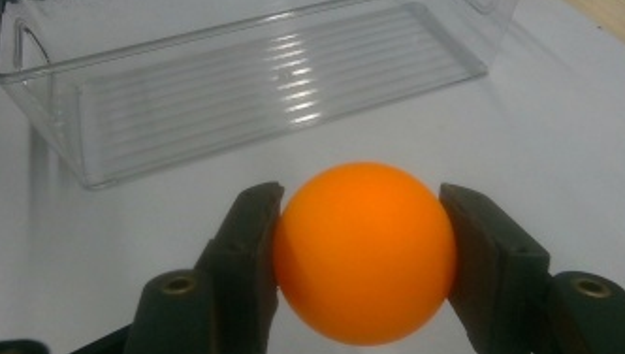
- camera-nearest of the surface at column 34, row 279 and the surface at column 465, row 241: surface at column 465, row 241
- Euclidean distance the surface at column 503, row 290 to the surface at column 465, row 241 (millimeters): 13
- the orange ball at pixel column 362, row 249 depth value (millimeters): 66
